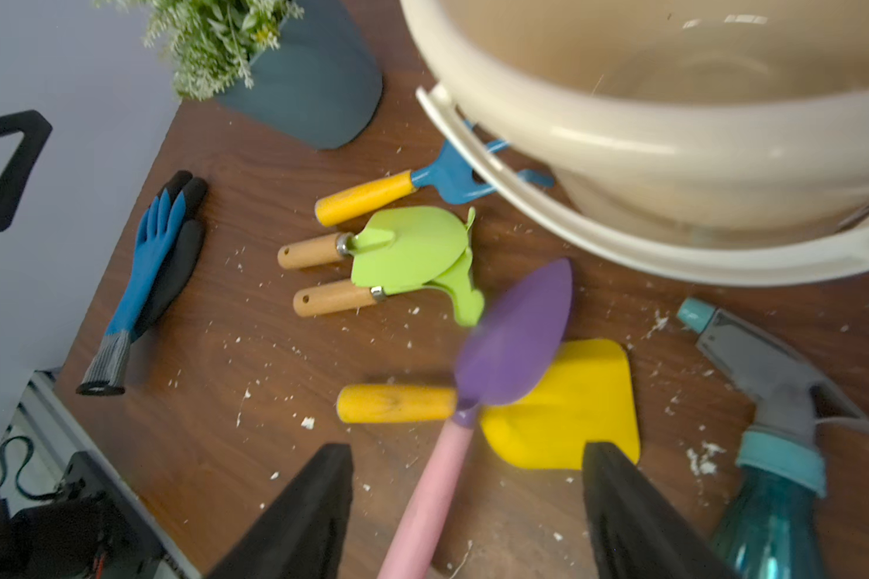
Input: Suppose the spray bottle at <775, 495> gets carried past the yellow trowel at <568, 403> to its far side. Would it go right or left across the image?
Output: Left.
Input: Drawing a vertical divider line midway between the yellow trowel at <568, 403> and the spray bottle at <775, 495>, which side of it is the yellow trowel at <568, 403> on, right or left?
Output: Left.
Input: Suppose a haze effect is added that grows stronger toward the top of the picture; which of the yellow trowel at <568, 403> or the spray bottle at <775, 495> looks hazier?
Output: The yellow trowel.
Input: If I slice the image with a vertical cut through the gripper, which piece, right or left, would contain the purple trowel at <514, 336>?
Output: Right.
